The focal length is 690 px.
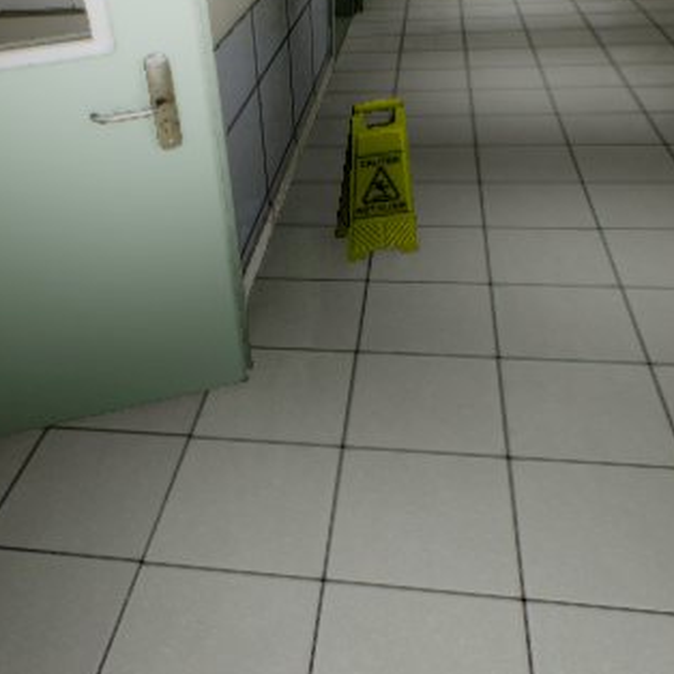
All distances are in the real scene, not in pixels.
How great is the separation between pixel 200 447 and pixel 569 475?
1121 millimetres

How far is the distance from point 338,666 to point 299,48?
346 centimetres

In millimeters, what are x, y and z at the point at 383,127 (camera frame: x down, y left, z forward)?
(-820, -173, 2904)

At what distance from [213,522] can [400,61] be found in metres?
4.60

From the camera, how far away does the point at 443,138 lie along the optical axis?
4.25 m

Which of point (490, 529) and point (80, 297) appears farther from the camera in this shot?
point (80, 297)

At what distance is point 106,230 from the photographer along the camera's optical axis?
6.30ft

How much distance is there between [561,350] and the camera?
8.29 ft

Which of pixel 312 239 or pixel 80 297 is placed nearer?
pixel 80 297

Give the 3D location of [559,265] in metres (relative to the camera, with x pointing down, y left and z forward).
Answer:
(-0.28, -0.92, 3.02)

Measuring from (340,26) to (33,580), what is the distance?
5854mm

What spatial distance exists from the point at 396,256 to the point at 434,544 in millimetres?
1577

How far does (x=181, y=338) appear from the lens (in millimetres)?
2188

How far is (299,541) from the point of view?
6.02 ft

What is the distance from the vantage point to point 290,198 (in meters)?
3.65

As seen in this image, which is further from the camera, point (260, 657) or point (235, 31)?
point (235, 31)

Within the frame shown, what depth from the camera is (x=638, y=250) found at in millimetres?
3099

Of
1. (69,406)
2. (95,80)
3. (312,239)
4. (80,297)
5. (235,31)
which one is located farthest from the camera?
(312,239)

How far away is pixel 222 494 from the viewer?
1.98 m

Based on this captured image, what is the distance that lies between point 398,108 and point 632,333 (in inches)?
49.4

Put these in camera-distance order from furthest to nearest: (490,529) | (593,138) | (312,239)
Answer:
(593,138) → (312,239) → (490,529)

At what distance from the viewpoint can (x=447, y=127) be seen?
4.39m

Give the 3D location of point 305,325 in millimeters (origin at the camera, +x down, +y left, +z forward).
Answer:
(-31, 129, 2698)
